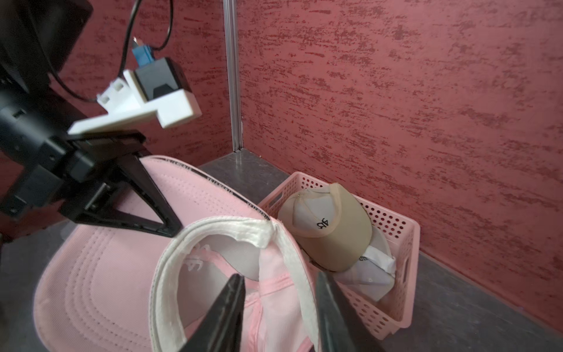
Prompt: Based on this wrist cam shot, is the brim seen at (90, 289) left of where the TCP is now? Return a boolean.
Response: true

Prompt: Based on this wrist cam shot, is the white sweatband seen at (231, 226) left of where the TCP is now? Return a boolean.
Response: true

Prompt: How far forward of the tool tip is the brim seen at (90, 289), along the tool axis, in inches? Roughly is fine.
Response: approximately 2 inches

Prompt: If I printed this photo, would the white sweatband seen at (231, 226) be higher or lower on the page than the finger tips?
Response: higher

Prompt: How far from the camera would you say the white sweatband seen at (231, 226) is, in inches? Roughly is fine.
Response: approximately 7 inches

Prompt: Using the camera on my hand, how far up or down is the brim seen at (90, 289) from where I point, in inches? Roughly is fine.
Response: down by 3 inches

